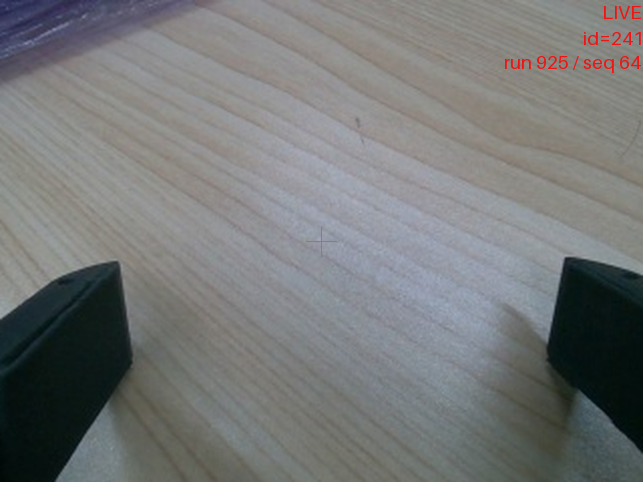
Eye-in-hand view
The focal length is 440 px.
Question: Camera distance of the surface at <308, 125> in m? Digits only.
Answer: 0.127

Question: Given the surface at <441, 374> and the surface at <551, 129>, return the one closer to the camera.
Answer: surface at <441, 374>

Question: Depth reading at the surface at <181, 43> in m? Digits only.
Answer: 0.142

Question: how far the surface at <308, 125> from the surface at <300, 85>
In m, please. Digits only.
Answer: 0.016

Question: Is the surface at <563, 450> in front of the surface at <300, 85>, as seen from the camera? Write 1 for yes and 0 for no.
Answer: 1

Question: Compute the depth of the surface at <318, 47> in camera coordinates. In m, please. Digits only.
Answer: 0.143

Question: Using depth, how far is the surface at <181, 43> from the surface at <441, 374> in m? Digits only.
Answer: 0.127

